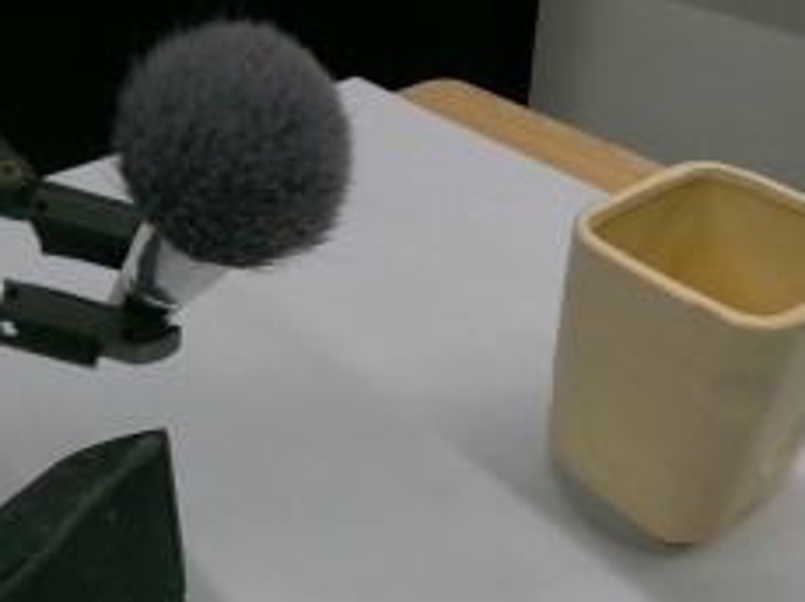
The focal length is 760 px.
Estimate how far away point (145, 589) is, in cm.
8.4
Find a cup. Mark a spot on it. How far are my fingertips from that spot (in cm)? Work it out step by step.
Where the fingertips would meet: at (513, 456), depth ~ 11.2 cm
Cup: at (726, 271), depth ~ 29.2 cm
Ahead = object depth - fingertip depth = 29.2 - 11.2 = 18.0 cm
Right of the fingertips ~ 9.6 cm
Down from the fingertips ~ -6.1 cm
Distance = sqrt(ahead**2 + right**2 + down**2) = sqrt(18.0**2 + 9.6**2 + (-6.1)**2) = 21.3 cm
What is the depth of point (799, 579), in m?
0.277
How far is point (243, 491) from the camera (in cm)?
30.6
